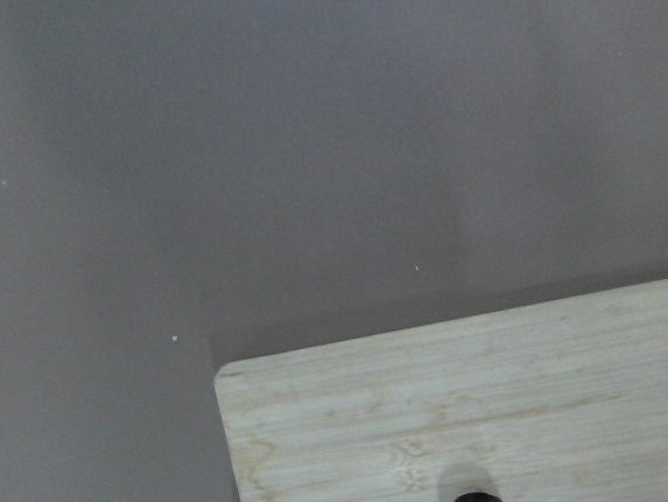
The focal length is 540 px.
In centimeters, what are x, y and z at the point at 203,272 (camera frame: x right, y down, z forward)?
(-5.7, 0.9, 23.6)

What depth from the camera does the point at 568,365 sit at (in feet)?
0.692

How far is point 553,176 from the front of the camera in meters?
0.223

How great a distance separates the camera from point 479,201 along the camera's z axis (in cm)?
22.6

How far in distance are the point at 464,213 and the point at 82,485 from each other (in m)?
0.212

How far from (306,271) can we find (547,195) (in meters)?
0.106

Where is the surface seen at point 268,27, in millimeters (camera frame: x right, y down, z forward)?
(-27, -93, 226)

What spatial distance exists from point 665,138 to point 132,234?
0.747 ft

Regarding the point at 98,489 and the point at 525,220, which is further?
the point at 98,489

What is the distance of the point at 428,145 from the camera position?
225mm

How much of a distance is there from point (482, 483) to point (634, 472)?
60 millimetres

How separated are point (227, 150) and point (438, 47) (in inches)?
3.86

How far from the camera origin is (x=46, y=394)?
24.6 centimetres

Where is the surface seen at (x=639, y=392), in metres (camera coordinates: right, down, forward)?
(0.120, 0.055, 0.210)

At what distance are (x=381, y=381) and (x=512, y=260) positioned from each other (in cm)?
7.5

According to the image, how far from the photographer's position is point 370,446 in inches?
8.58

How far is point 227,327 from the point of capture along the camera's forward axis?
237 millimetres

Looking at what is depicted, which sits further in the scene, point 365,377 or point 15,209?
point 15,209

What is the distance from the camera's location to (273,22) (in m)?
0.225

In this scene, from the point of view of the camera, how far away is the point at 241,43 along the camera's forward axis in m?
0.227

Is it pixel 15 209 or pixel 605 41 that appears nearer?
pixel 605 41
